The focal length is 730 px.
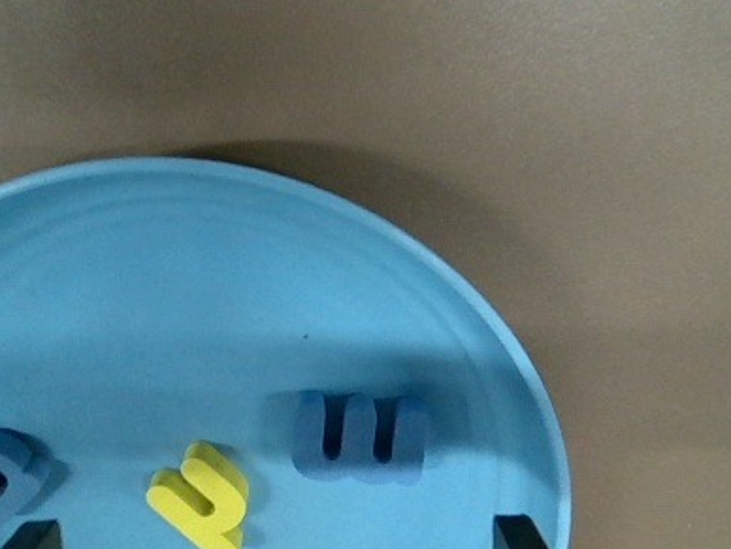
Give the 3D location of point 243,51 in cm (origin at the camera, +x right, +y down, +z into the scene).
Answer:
(-2.9, -5.2, 16.8)

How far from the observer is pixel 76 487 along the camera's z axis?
0.689 feet

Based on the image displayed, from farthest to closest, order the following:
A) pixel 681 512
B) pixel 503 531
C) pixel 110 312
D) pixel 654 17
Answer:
pixel 681 512
pixel 110 312
pixel 654 17
pixel 503 531

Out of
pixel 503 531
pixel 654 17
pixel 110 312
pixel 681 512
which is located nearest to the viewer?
pixel 503 531

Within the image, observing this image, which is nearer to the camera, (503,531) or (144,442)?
(503,531)

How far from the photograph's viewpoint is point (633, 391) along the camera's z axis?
20.1 cm

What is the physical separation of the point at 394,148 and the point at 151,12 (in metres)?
0.065

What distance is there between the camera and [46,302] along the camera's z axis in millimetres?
187

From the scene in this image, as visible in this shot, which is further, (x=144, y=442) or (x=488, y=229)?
(x=144, y=442)

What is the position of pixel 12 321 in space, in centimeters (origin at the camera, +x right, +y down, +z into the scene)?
(-9.4, 1.2, 18.9)

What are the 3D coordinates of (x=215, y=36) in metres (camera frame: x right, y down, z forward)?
(-0.035, -0.055, 0.167)

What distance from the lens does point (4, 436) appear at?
0.658 ft

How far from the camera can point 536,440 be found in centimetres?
18.4

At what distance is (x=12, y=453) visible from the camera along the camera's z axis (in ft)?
0.649

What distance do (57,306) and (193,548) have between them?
0.279 feet

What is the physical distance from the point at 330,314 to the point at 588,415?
77mm

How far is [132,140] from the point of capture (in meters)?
0.176

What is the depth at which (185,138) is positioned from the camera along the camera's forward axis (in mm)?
176

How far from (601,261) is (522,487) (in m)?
0.063

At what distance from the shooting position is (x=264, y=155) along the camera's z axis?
0.177 meters

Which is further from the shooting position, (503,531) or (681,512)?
(681,512)

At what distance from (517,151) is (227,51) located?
0.239 ft
